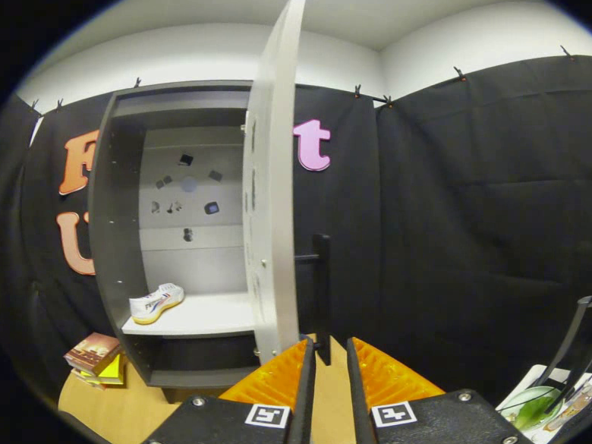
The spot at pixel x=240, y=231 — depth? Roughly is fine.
around 791 millimeters

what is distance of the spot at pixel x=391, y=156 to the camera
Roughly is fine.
around 1175 millimeters

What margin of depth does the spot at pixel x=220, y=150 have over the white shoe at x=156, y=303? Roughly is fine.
around 251 millimeters

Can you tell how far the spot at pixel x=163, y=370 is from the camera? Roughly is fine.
around 509 millimeters

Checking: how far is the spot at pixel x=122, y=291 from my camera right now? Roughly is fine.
around 496 millimeters

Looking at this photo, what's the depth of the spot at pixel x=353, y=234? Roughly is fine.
around 1171 millimeters

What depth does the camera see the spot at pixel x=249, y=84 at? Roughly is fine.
around 481 millimeters

